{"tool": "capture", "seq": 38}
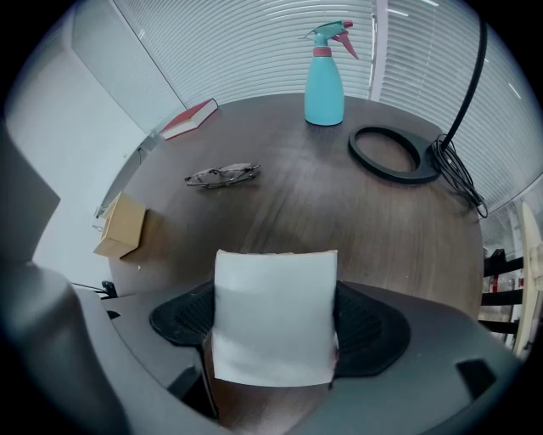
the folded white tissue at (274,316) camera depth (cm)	6
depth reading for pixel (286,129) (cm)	24
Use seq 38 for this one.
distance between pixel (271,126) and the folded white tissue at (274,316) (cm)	33
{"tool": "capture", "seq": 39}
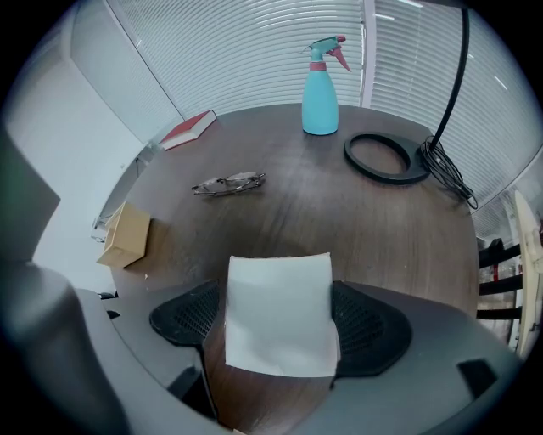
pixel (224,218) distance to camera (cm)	20
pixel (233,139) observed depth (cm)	32
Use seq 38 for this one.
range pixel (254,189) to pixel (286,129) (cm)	16
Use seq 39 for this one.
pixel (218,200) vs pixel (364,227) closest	pixel (364,227)
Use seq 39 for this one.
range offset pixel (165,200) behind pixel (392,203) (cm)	13
